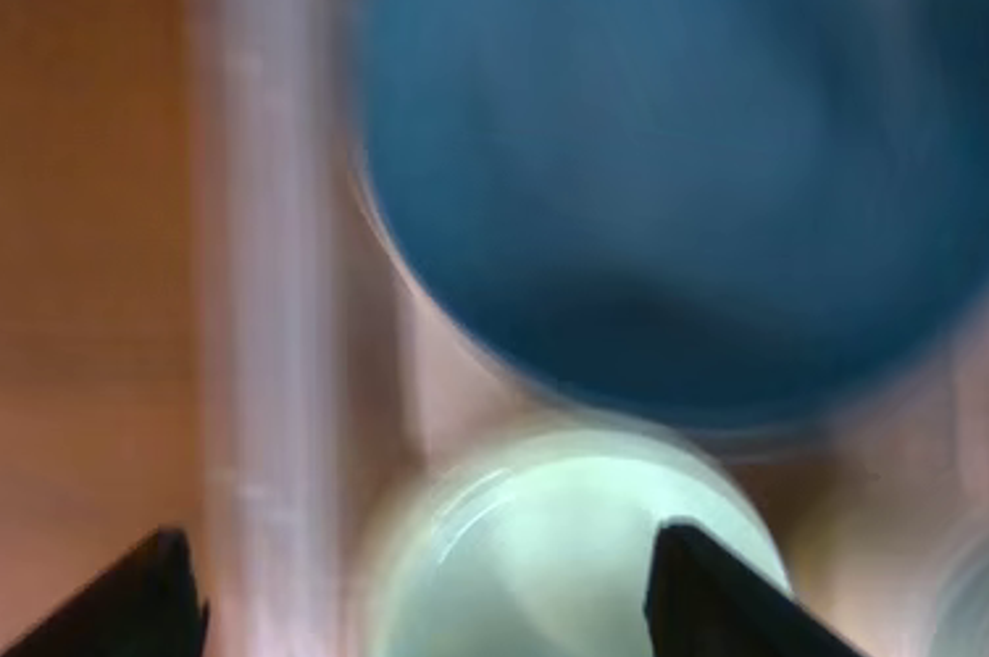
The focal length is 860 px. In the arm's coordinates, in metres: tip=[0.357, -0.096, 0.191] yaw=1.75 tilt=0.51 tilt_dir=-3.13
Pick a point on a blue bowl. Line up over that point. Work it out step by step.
Blue bowl: at (714, 45)
Going straight down, the gripper lands at: (377, 393)
Offset right in the picture ≈ 0.112 m
Offset up in the picture ≈ 0.120 m
Picture right, in the arm's axes = (cos(yaw), sin(yaw)) = (cos(1.75), sin(1.75)) = (-0.178, 0.984)
Picture up, in the arm's axes = (-sin(yaw), cos(yaw)) = (-0.984, -0.178)
Move = offset right * picture right + offset up * picture up = 0.112 * (-0.178, 0.984) + 0.120 * (-0.984, -0.178) = (-0.138, 0.089) m
New position = tip + move = (0.357, -0.096) + (-0.138, 0.089) = (0.219, -0.007) m
Length of the move = sqrt((-0.138)^2 + 0.089^2) = 0.164 m
Lined up before the move (within 0.02 m)? 0.164 >= 0.02, so no
